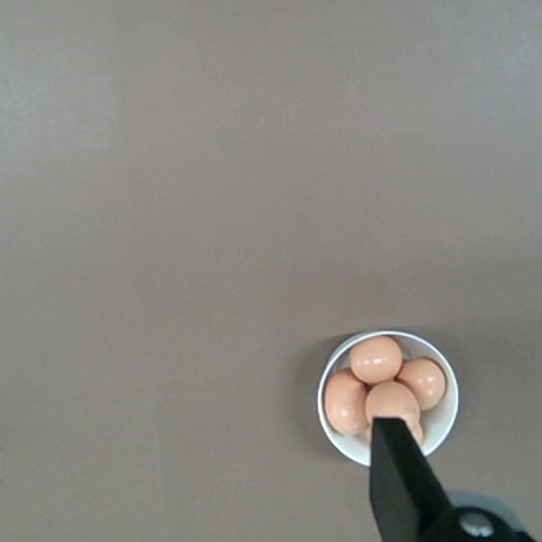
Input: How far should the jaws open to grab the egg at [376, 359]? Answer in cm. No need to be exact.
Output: Roughly 4cm.
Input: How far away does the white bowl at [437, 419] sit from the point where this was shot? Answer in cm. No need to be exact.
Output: Roughly 54cm.
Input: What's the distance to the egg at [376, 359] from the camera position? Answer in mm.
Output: Roughly 524mm.
